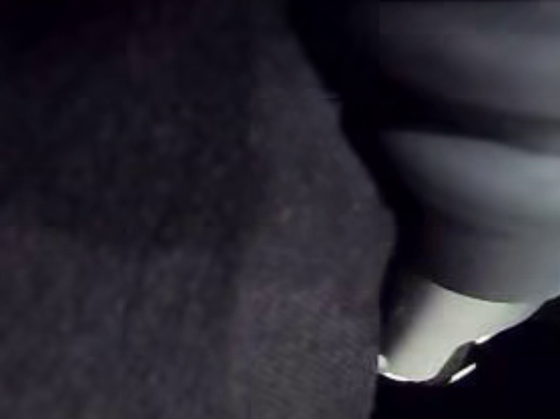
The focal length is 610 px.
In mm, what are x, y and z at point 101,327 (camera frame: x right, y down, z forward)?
(-20, 13, 68)

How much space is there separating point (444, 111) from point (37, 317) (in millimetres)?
50

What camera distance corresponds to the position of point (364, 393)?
82 mm

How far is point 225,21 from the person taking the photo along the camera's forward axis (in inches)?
2.74

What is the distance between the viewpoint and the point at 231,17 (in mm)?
70

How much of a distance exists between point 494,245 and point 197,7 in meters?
0.044

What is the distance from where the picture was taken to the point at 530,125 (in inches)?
2.58

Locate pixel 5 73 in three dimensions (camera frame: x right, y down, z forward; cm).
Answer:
(-2.9, -1.4, 6.3)

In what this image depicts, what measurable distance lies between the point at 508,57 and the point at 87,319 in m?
0.053

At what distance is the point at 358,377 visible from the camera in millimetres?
80

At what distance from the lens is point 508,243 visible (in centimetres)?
7.1

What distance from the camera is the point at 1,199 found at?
62 mm

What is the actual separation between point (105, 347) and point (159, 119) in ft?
0.089

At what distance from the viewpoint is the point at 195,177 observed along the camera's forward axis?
6.9cm

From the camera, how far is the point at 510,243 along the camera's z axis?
71 mm

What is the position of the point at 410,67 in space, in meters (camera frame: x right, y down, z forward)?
(0.014, -0.015, 0.066)
